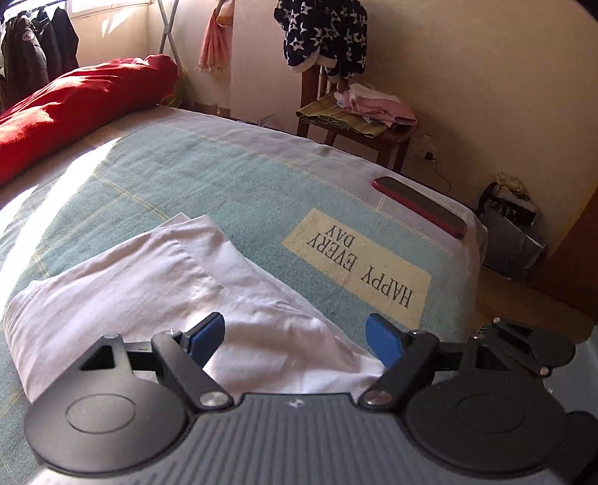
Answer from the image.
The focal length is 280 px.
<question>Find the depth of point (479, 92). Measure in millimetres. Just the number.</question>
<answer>867</answer>
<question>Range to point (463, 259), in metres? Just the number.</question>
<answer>0.314</answer>
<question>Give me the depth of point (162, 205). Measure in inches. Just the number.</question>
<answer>12.3</answer>
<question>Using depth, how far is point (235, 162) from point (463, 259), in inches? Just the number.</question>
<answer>13.7</answer>
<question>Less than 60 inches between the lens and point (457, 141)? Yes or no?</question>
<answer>yes</answer>
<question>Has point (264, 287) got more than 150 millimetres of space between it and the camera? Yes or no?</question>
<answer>yes</answer>
